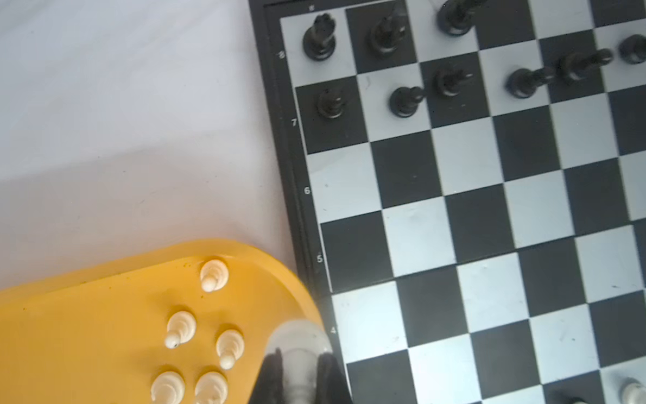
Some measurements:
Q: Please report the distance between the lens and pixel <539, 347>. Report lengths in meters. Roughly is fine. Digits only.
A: 0.22
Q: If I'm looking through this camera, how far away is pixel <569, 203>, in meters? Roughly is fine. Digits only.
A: 0.22
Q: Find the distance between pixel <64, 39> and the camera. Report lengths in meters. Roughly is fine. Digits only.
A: 0.20
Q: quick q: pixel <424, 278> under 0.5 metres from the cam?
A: yes
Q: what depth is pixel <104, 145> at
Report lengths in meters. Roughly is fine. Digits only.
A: 0.20
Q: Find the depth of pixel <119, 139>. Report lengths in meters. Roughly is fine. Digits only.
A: 0.20
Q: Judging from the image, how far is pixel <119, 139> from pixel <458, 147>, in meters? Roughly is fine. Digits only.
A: 0.19
